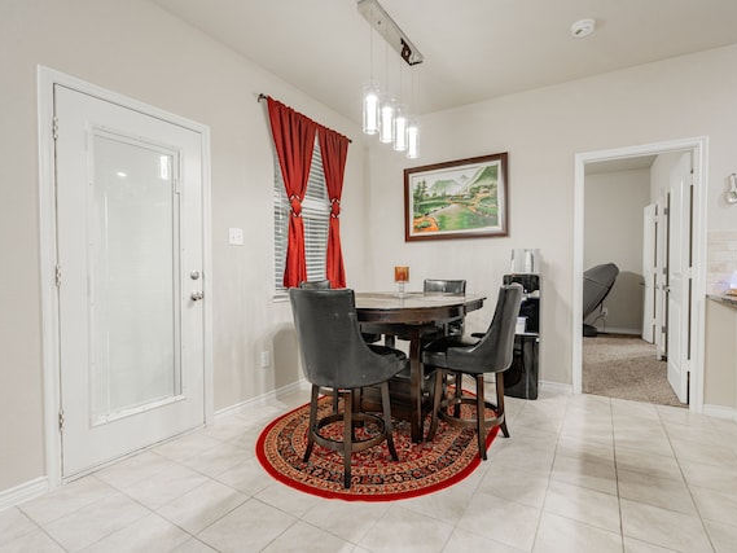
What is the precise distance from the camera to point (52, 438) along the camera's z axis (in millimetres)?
1931

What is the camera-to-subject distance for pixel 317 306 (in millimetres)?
1835

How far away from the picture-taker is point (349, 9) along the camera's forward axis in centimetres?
237

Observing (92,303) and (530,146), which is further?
(530,146)

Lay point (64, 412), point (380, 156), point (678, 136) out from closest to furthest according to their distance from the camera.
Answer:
1. point (64, 412)
2. point (678, 136)
3. point (380, 156)

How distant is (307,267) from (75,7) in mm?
2307

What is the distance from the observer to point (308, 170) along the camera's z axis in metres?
3.42

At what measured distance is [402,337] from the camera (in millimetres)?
2436

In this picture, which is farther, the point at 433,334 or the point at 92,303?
the point at 433,334

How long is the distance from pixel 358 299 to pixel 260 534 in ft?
4.84

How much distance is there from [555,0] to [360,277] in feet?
9.65

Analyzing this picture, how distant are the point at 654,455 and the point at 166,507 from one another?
263 cm

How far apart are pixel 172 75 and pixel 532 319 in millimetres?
3251

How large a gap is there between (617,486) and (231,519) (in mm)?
1849

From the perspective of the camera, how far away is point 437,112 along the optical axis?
154 inches

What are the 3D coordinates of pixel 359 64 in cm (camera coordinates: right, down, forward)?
(-7, -173, 302)

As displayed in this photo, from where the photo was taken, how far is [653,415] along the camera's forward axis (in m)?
2.71

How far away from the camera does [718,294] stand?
8.75ft

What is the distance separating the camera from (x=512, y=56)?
2.86m

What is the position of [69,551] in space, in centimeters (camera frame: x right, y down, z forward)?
(-117, 108, 150)

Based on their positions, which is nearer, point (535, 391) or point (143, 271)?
point (143, 271)

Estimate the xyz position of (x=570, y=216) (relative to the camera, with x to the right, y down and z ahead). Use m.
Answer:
(1.78, -0.52, 3.22)

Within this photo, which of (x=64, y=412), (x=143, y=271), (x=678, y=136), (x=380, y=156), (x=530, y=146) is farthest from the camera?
(x=380, y=156)
